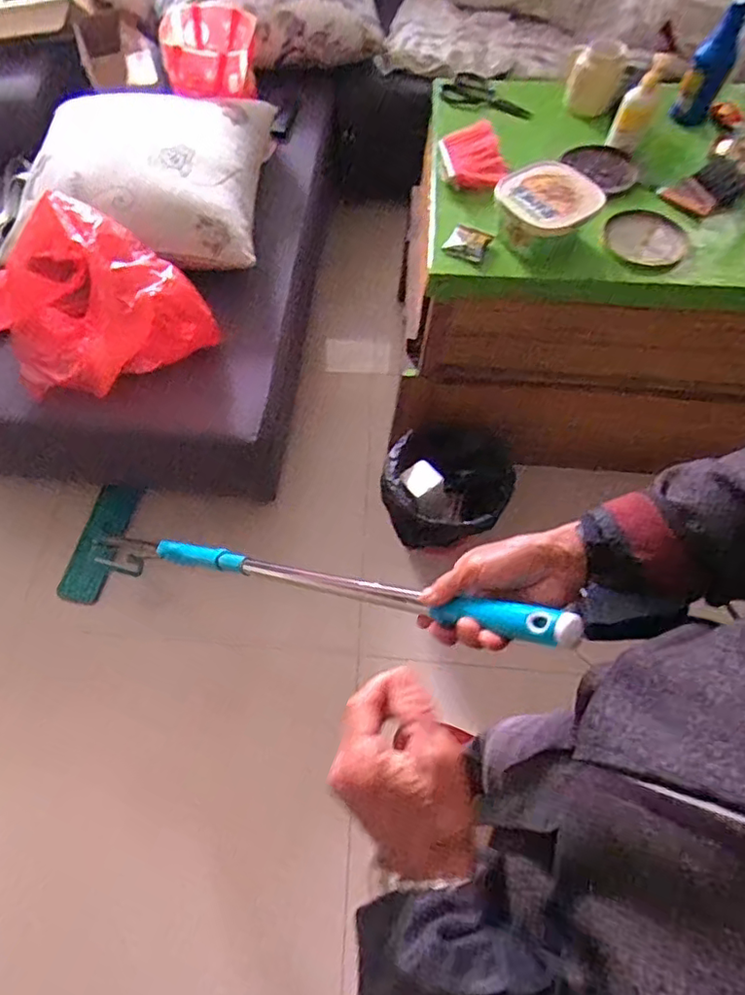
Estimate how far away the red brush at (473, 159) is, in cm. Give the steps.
Opposite edges: (470, 124), (490, 189)
Real span parallel to the image plane ≈ 12.8 cm
Apparent span = √((490 − 470)² + (189 − 124)²) = 68 px
Focal length ≈ 600 px
Distance from the camera = focal length × real span / apparent span = 600 × 12.8 / 68 = 112.9 cm
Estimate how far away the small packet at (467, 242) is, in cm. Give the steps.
Opposite edges: (443, 243), (484, 258)
Real span parallel to the image plane ≈ 7.7 cm
Apparent span = √((484 − 443)² + (258 − 243)²) = 44 px
Distance from the camera = focal length × real span / apparent span = 600 × 7.7 / 44 = 105.0 cm
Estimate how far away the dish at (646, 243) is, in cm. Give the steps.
Opposite edges: (603, 231), (690, 247)
Real span parallel to the image plane ≈ 15.5 cm
Apparent span = √((690 − 603)² + (247 − 231)²) = 88 px
Distance from the camera = focal length × real span / apparent span = 600 × 15.5 / 88 = 105.7 cm
